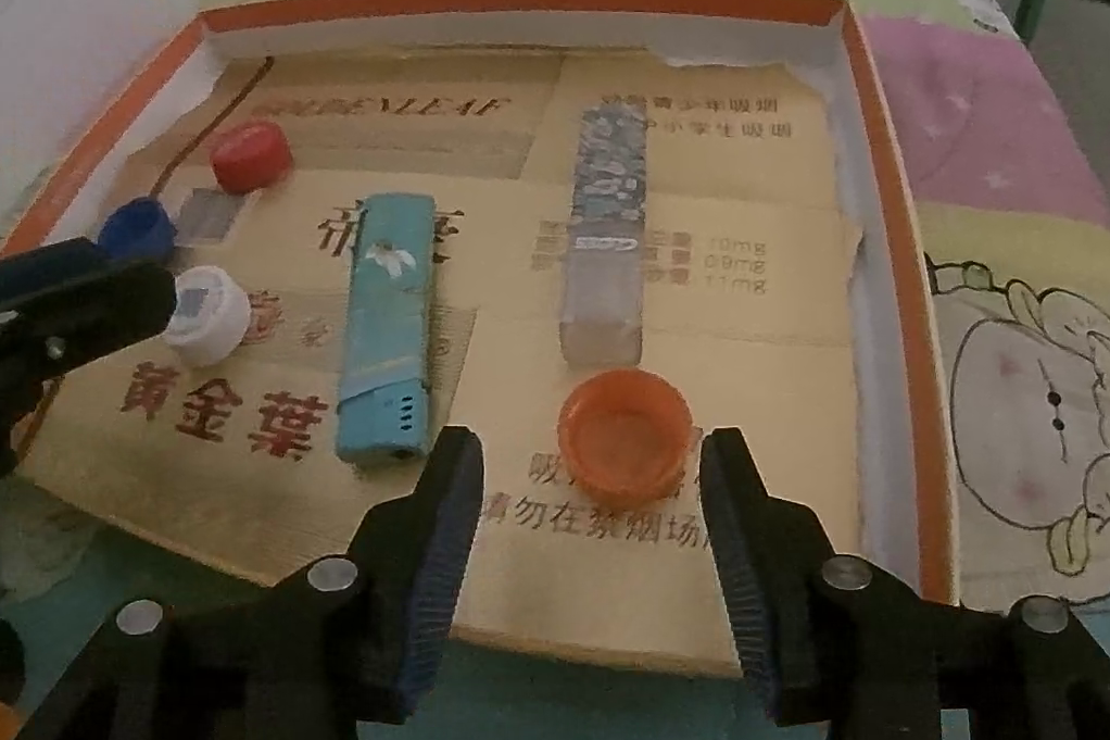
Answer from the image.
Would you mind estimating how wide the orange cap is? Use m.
0.031 m
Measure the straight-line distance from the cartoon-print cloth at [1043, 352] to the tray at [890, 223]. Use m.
0.064 m
